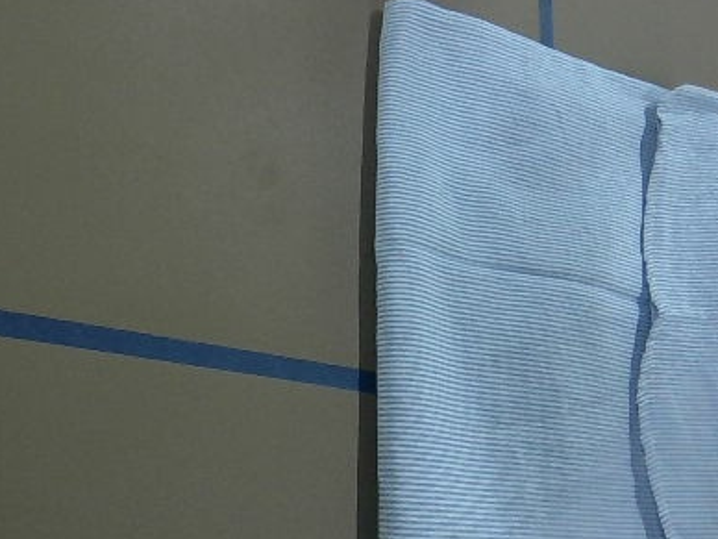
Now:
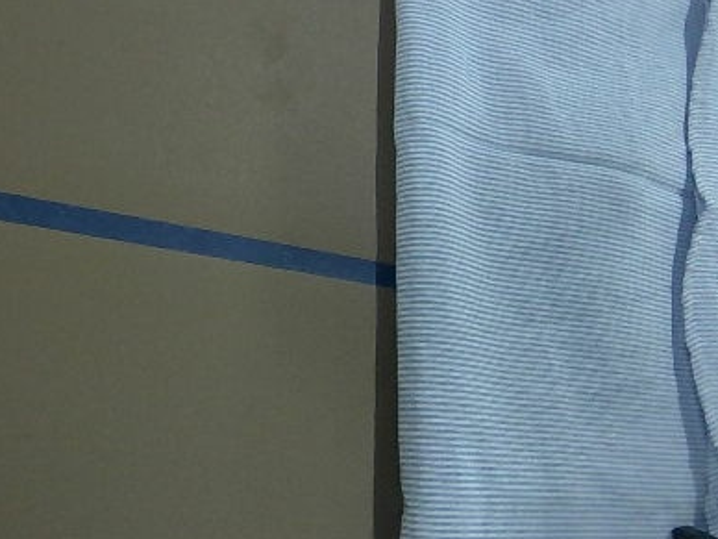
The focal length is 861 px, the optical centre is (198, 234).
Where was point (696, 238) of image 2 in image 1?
[651, 342]
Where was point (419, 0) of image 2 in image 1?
[398, 132]
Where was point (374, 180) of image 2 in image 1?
[357, 295]
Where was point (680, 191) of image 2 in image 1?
[636, 299]
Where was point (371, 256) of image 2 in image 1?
[353, 364]
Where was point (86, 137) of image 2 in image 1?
[99, 263]
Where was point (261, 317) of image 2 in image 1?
[254, 424]
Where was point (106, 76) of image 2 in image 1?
[118, 207]
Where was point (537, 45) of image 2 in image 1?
[504, 167]
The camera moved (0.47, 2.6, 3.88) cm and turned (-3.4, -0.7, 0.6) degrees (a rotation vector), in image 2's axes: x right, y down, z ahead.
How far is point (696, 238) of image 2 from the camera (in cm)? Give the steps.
Same point in image 1: (651, 342)
Lens distortion: small
Without the rotation = (651, 342) rotated by (3.4, 0.7, -0.6) degrees = (663, 286)
Parallax in y = 286 − 238 = 48 px
Pixels from centre = 286 − 234 = 52 px
Depth = (focal length × move down − pixels from centre × move ahead) ÷ parallax = (861 × 2.6 − 52 × 3.88) ÷ 48 = (2238.6 − 201.76) ÷ 48 = 2036.84 ÷ 48 = 42.4 cm
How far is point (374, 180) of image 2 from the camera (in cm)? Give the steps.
Same point in image 1: (357, 295)
Lens distortion: small
Without the rotation = (357, 295) rotated by (3.4, 0.7, -0.6) degrees = (368, 242)
Parallax in y = 242 − 180 = 62 px
Pixels from centre = 242 − 234 = 8 px
Depth = (focal length × move down − pixels from centre × move ahead) ÷ parallax = (861 × 2.6 − 8 × 3.88) ÷ 62 = (2238.6 − 31.04) ÷ 62 = 2207.56 ÷ 62 = 35.6 cm
